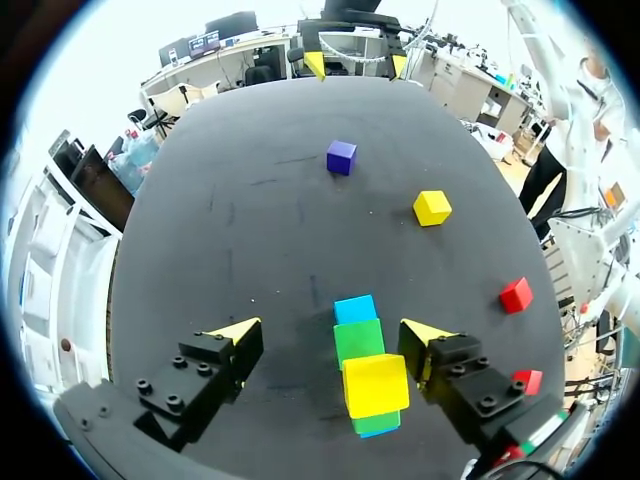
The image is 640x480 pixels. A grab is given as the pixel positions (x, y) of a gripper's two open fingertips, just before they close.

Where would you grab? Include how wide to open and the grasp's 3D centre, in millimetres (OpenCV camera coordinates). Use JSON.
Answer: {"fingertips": [[321, 158], [360, 168]], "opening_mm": 54, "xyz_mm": [15, -107, 263]}

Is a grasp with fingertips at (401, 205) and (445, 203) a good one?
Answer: Yes

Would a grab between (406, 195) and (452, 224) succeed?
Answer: Yes

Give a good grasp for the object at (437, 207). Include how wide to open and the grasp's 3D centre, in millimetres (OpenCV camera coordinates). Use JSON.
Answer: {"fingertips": [[414, 188], [439, 241]], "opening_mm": 77, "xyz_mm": [116, -38, 231]}

